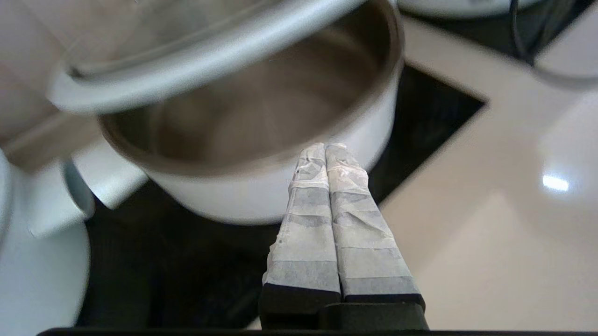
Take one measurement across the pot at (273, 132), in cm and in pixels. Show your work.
Physical size ~ 23.2 cm
Edges: (156, 182), (398, 79)
Apparent size = sqrt((398 - 156)**2 + (182 - 79)**2) = 263 px
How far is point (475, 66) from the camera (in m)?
0.405
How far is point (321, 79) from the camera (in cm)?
41.6
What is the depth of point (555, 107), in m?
0.350
